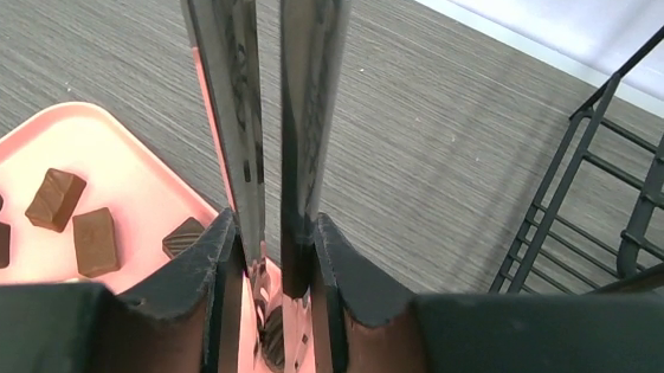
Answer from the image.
> How wide must the gripper open to fit around the mid-brown chocolate block at pixel (50,211)?
(A) 0.011 metres
(B) 0.023 metres
B
> Now find how far the mid-brown chocolate block at pixel (50,211) is from the pink tray at pixel (78,139).
(A) 0.036 metres
(B) 0.058 metres
(C) 0.022 metres
(D) 0.014 metres
B
> How long do you think the mid-brown chocolate block at pixel (50,211) is?
(A) 0.020 metres
(B) 0.035 metres
B
> From the camera, how far is the mid-brown chocolate block at pixel (50,211)?
(A) 0.515 metres
(B) 0.140 metres
(C) 0.269 metres
(D) 0.073 metres
C
> distance camera the pink tray
(A) 1.220 metres
(B) 0.306 metres
(C) 0.611 metres
B
